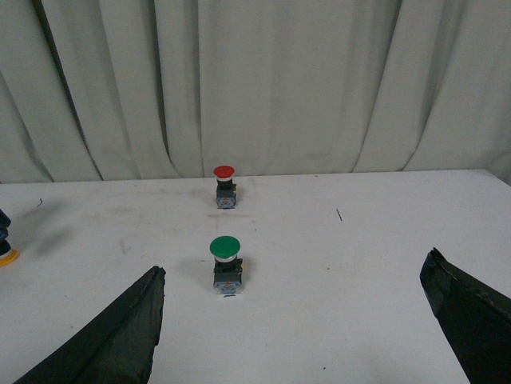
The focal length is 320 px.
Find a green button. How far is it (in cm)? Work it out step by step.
Location: (224, 247)
Endpoints: (210, 247), (239, 247)
Size in the image = 239 - 210 = 29 px
Actual size ~ 3.7 cm
Depth = focal length * actual size / size in the image = 320 * 3.7 / 29 = 40.8 cm
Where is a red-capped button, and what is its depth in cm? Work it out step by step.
Location: (224, 171)
Endpoints: (214, 172), (234, 172)
Size in the image = 234 - 214 = 20 px
Actual size ~ 3.6 cm
Depth = focal length * actual size / size in the image = 320 * 3.6 / 20 = 57.6 cm
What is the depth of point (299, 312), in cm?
40.5
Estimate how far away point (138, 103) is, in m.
0.59
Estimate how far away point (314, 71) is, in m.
0.58
